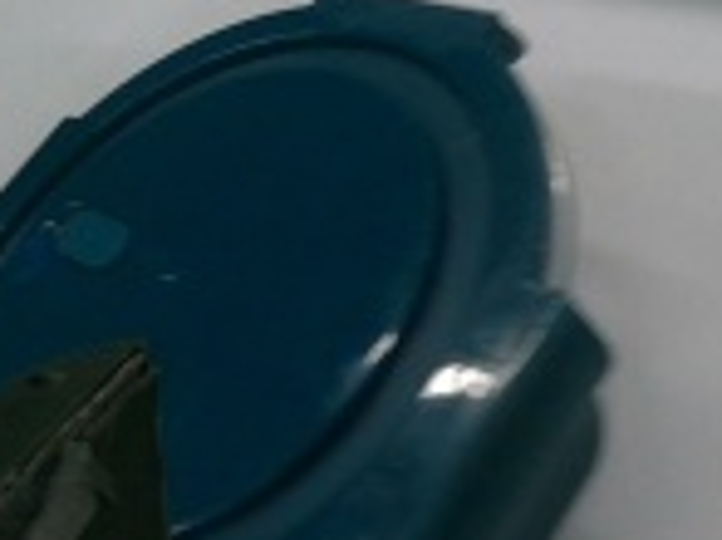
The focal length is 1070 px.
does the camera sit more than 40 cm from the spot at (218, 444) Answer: no
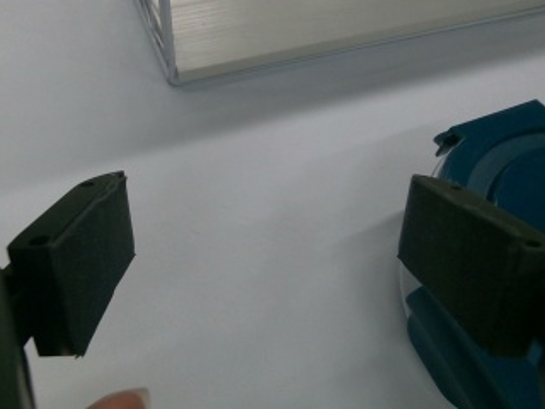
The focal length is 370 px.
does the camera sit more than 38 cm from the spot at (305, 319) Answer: no
